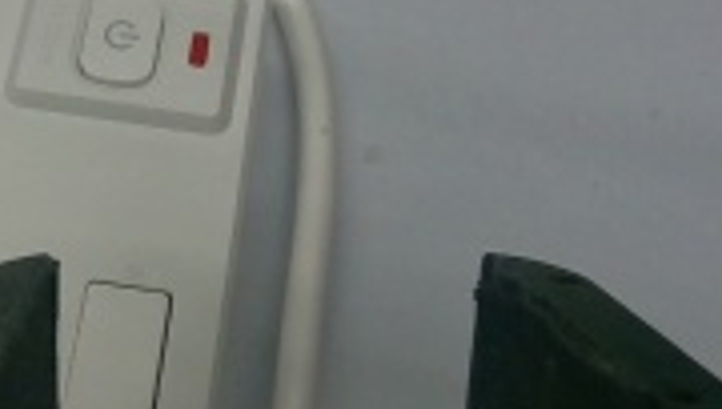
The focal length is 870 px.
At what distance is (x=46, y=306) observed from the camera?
0.086 metres

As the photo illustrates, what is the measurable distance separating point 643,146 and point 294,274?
8.1 centimetres

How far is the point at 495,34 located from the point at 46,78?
0.319ft

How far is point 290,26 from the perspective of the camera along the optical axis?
0.588 ft

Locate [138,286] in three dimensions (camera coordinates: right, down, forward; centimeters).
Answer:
(-3.5, 1.3, 13.3)

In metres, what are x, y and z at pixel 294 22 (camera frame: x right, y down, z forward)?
(-0.014, -0.037, 0.180)

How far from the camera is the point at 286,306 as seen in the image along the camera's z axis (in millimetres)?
153

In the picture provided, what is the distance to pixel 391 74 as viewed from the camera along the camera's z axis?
0.187 meters

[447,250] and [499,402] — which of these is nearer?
[499,402]

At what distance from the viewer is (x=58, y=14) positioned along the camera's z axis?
146mm

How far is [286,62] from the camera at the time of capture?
0.181 meters

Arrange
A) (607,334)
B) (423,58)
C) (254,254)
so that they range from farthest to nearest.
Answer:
1. (423,58)
2. (254,254)
3. (607,334)

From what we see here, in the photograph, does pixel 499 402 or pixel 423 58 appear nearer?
pixel 499 402

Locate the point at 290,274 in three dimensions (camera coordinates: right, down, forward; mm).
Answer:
(-13, 13, 156)

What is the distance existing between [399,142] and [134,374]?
3.05 inches

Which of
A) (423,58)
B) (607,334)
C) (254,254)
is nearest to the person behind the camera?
(607,334)

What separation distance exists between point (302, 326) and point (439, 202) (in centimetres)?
4.3

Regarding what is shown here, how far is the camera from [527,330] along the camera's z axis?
9.4cm

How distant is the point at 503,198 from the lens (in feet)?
0.596

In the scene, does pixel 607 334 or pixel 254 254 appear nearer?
pixel 607 334

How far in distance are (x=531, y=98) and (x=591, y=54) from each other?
1.8 centimetres

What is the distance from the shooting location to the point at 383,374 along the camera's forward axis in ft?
0.534
